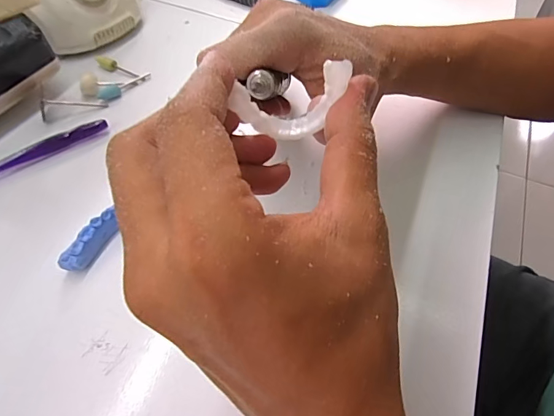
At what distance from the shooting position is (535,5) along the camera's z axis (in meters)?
1.453

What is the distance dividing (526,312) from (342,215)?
0.440 meters

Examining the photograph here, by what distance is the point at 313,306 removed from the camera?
0.119m

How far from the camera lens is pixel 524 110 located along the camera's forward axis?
33.2 cm

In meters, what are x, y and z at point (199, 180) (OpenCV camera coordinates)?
(-0.022, -0.008, 0.117)

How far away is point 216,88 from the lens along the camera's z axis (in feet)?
0.474

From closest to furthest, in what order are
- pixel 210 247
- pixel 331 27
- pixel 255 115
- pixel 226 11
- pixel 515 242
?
1. pixel 210 247
2. pixel 255 115
3. pixel 331 27
4. pixel 226 11
5. pixel 515 242

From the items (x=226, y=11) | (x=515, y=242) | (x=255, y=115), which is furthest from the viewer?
(x=515, y=242)

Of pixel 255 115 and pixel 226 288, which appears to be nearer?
pixel 226 288

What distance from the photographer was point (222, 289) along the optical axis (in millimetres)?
111

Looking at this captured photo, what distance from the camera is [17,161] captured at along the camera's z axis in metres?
0.307

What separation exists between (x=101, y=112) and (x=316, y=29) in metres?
0.212

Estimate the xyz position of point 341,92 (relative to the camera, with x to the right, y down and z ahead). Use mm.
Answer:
(27, -48, 162)

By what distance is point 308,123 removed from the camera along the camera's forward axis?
178mm

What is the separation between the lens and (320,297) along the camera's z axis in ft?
0.394

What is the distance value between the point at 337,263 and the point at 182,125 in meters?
0.065

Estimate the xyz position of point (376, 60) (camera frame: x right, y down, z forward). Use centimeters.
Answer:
(6.3, -9.2, 24.3)

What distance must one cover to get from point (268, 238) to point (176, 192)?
0.096 feet

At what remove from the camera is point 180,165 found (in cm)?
12.1

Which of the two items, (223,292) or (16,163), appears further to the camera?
(16,163)

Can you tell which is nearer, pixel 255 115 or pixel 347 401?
pixel 347 401

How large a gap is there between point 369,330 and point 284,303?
3.4 cm

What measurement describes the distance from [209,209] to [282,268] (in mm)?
26
